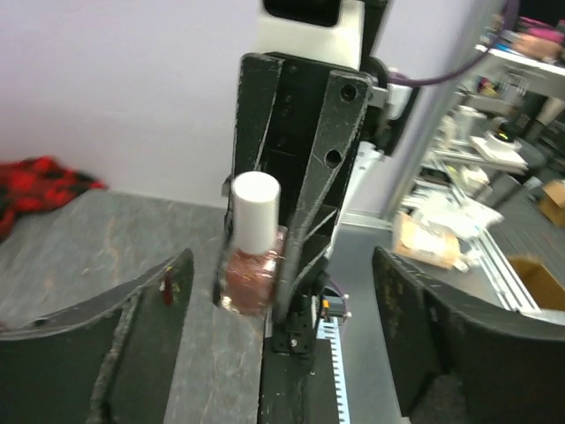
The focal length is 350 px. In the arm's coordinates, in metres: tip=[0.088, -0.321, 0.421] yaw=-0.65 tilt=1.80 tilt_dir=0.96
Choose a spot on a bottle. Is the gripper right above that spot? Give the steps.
Bottle: pixel (258, 240)
Where the gripper would land: (282, 260)
Gap right in the image ≈ -0.013 m
Gap up in the image ≈ -0.010 m (measured in the arm's xy plane; from this camera angle, the point appears above the landing spot)
Image right, in the arm's axes = (cos(yaw), sin(yaw)) = (cos(-0.65), sin(-0.65)) = (0.796, -0.605)
Image up, in the arm's axes = (-sin(yaw), cos(yaw)) = (0.605, 0.796)
Move = gap right × image right + gap up × image up = -0.013 × (0.796, -0.605) + (-0.010) × (0.605, 0.796) = (-0.016, 0.000) m
Target = tip + move = (0.088, -0.321) + (-0.016, 0.000) = (0.072, -0.321) m
Distance to move = √((-0.016)² + 0.000²) = 0.016 m
Lined up (within 0.02 m)? 0.016 < 0.02, so yes
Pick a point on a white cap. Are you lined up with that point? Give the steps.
White cap: pixel (256, 190)
Where the gripper would land: (282, 260)
Gap right in the image ≈ -0.015 m
Gap up in the image ≈ -0.006 m (measured in the arm's xy plane; from this camera angle, the point appears above the landing spot)
Image right, in the arm's axes = (cos(yaw), sin(yaw)) = (cos(-0.65), sin(-0.65)) = (0.796, -0.605)
Image up, in the arm's axes = (-sin(yaw), cos(yaw)) = (0.605, 0.796)
Move = gap right × image right + gap up × image up = -0.015 × (0.796, -0.605) + (-0.006) × (0.605, 0.796) = (-0.016, 0.004) m
Target = tip + move = (0.088, -0.321) + (-0.016, 0.004) = (0.072, -0.317) m
Distance to move = √((-0.016)² + 0.004²) = 0.016 m
Lined up (within 0.02 m)? 0.016 < 0.02, so yes
